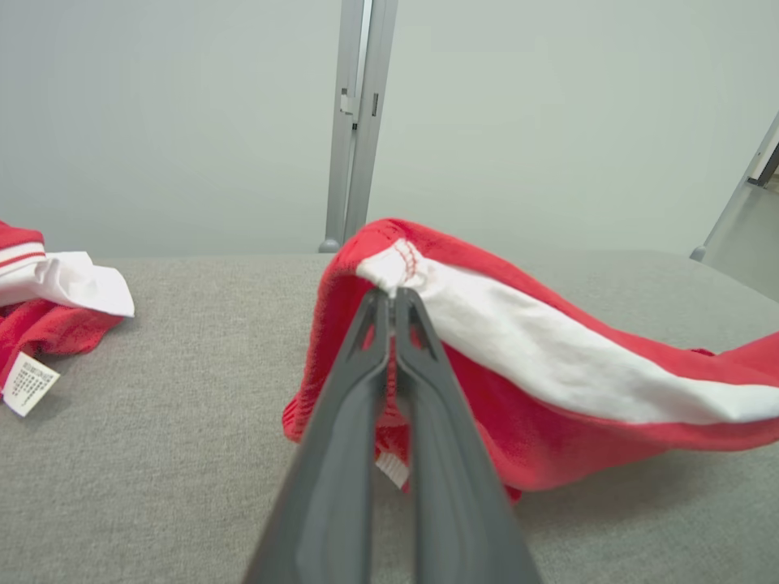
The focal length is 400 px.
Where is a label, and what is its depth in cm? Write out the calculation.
Location: (31, 378)
Opposite edges: (12, 409), (40, 363)
Span in pixels = sqrt((40 - 12)^2 + (409 - 363)^2) = 54 px
Actual span: about 2.6 cm
Distance from the camera = focal length * actual span / span in pixels = 400 * 2.6 / 54 = 19.3 cm
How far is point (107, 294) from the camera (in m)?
0.27
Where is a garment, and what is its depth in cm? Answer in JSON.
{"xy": [590, 398], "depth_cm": 12.2}
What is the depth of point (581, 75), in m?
0.71
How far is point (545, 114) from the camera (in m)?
0.73
